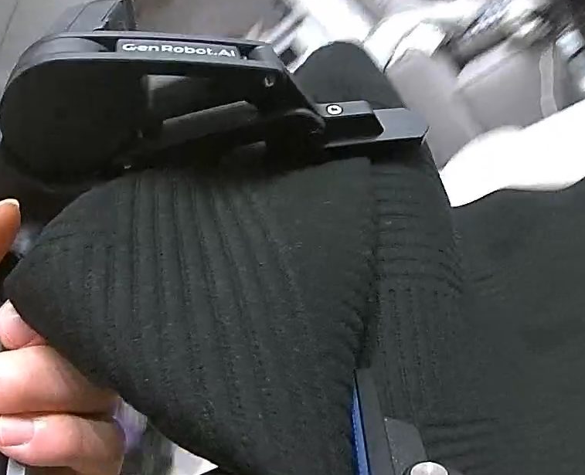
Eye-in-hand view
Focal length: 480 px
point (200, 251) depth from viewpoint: 11.2 cm
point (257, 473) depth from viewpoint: 7.9 cm
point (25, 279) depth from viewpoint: 9.8 cm
